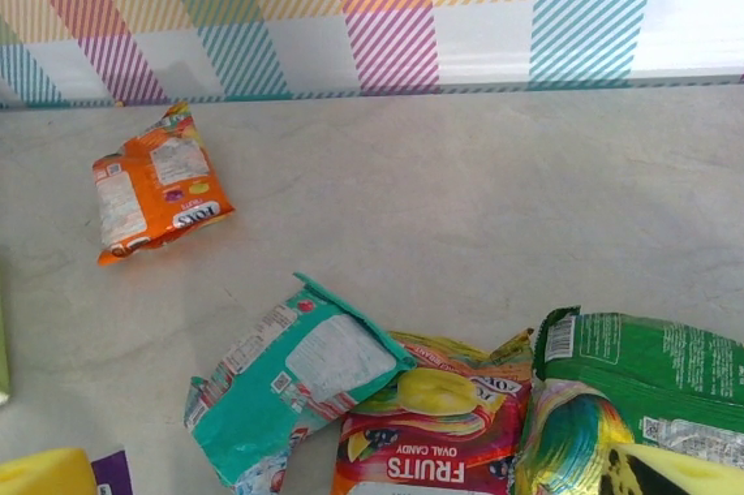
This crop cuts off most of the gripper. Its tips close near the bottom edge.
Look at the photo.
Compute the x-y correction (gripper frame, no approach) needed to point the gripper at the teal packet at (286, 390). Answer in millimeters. left: 35; down: 130
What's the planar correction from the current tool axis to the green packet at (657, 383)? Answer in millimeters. right: 173; down: 102
